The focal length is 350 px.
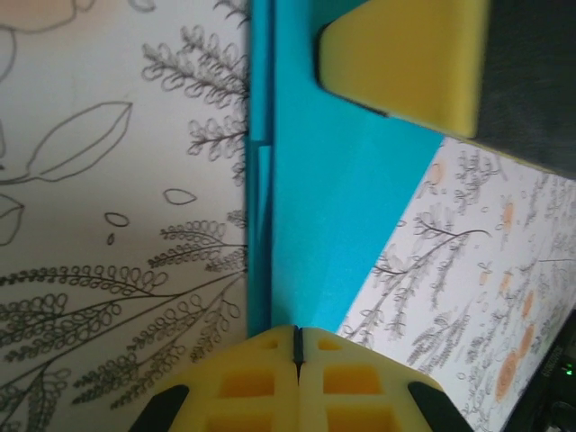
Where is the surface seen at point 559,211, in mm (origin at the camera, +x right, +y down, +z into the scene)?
(216, -4, 279)

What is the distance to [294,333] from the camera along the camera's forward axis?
0.279 feet

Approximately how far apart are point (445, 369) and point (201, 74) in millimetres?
187

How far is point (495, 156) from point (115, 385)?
18.9cm

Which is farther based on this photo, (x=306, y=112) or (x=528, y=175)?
(x=528, y=175)

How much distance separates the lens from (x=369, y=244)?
121mm

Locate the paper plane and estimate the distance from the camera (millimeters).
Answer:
(337, 207), 107 millimeters

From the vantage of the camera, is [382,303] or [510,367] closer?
[382,303]

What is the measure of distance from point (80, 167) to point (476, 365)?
0.784 feet

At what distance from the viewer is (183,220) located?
0.076 meters

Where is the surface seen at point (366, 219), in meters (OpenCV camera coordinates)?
(0.025, 0.001, 0.117)

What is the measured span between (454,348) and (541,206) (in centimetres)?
13.1

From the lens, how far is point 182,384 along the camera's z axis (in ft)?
0.210

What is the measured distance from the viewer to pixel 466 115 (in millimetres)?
69

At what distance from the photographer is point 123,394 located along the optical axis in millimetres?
74

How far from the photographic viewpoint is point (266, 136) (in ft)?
0.281

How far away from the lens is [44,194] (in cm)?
5.9

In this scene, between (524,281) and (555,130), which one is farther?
(524,281)
